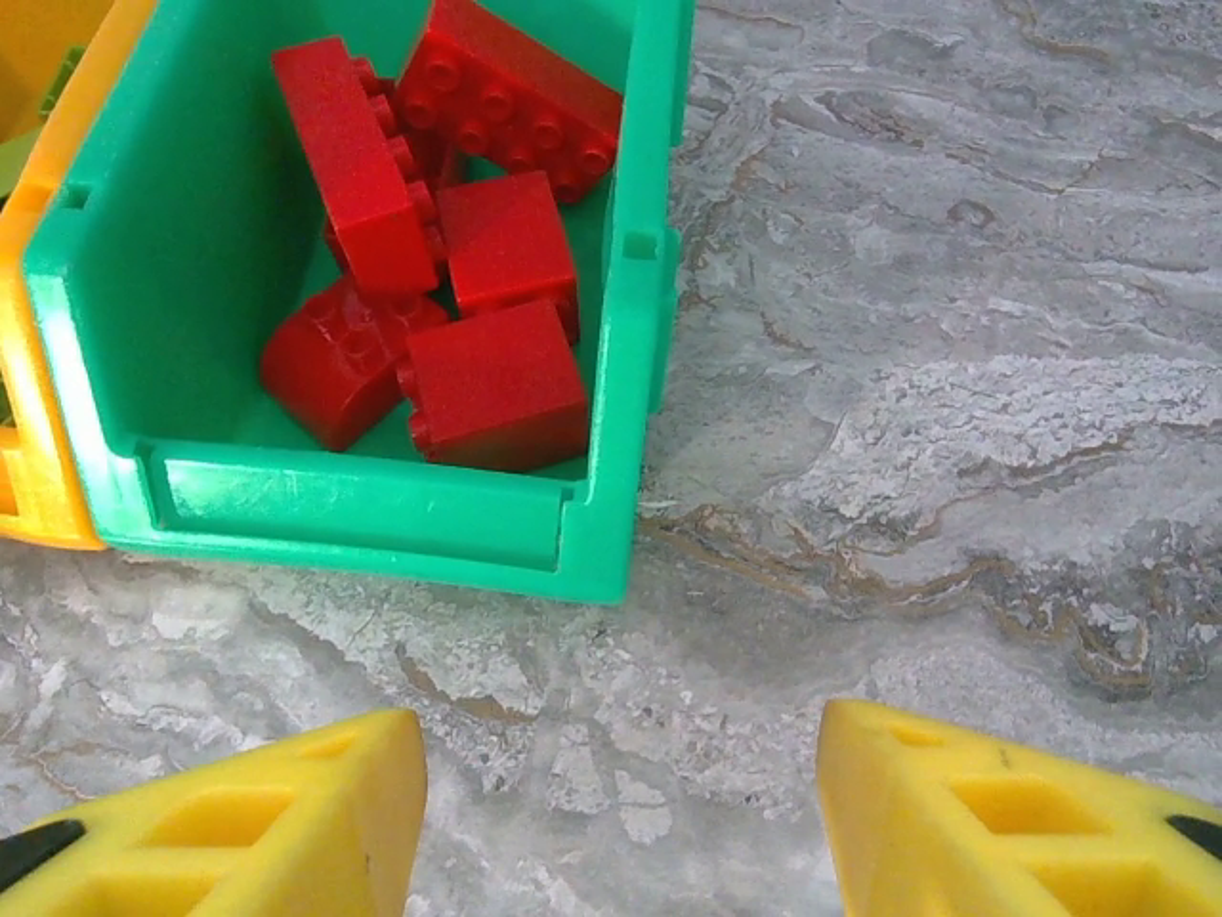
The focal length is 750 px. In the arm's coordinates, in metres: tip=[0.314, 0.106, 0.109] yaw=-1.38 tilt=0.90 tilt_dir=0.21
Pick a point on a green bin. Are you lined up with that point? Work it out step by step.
Green bin: pixel (344, 501)
Where the gripper would land if lowered vertically: (632, 781)
Gap right in the image ≈ -0.060 m
Gap up in the image ≈ 0.054 m
Image right, in the arm's axes = (cos(yaw), sin(yaw)) = (cos(-1.38), sin(-1.38)) = (0.190, -0.982)
Image up, in the arm's axes = (-sin(yaw), cos(yaw)) = (0.982, 0.190)
Move = gap right × image right + gap up × image up = -0.060 × (0.190, -0.982) + 0.054 × (0.982, 0.190) = (0.042, 0.069) m
New position = tip + move = (0.314, 0.106) + (0.042, 0.069) = (0.356, 0.175) m
Distance to move = √(0.042² + 0.069²) = 0.081 m
Lined up (within 0.02 m)? 0.081 ≥ 0.02, so no
